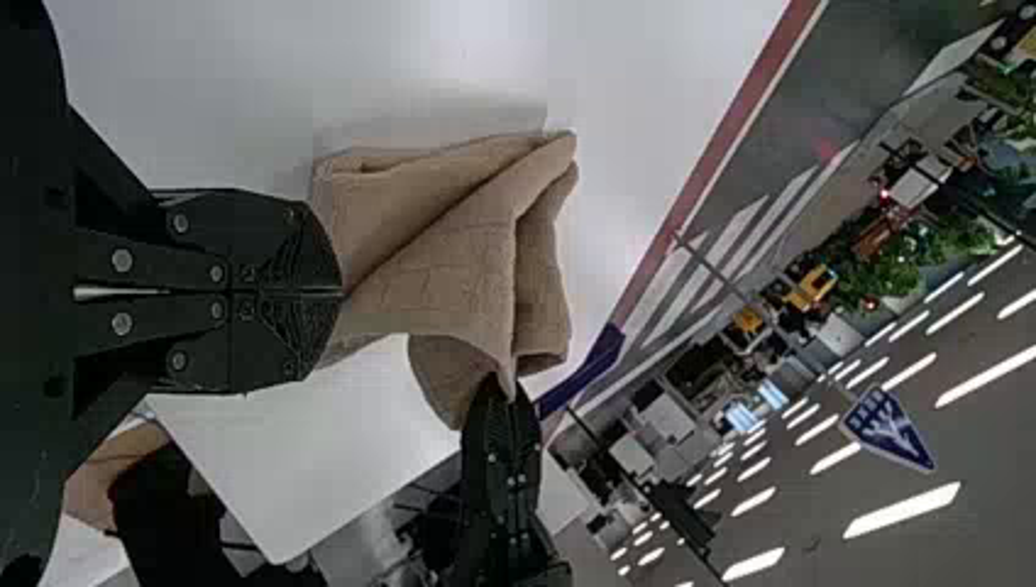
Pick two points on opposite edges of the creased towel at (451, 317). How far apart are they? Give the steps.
Physical size ~ 19.2 cm
Endpoints: (444, 150), (457, 426)
Apparent size = sqrt((457 - 444)**2 + (426 - 150)**2) = 276 px
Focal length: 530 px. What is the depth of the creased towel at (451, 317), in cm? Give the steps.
Depth = focal length * physical size / apparent size = 530 * 19.2 / 276 = 36.9 cm
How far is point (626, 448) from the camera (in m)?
8.310
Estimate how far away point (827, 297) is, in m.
8.976
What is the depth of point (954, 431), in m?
4.957
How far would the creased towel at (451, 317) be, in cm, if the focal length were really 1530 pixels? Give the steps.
Depth = focal length * physical size / apparent size = 1530 * 19.2 / 276 = 106.4 cm
